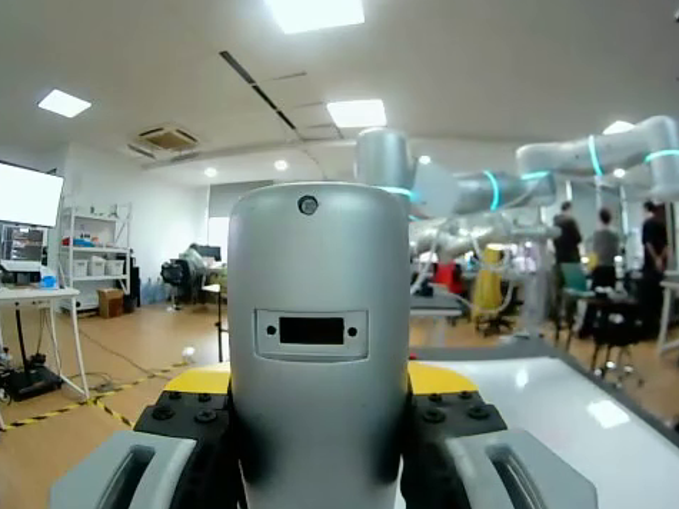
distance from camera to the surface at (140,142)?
3.48 m
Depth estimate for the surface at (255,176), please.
5.20 m
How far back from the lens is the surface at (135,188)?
4.21 m
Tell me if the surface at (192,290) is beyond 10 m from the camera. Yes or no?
no
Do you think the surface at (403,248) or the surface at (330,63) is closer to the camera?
the surface at (403,248)
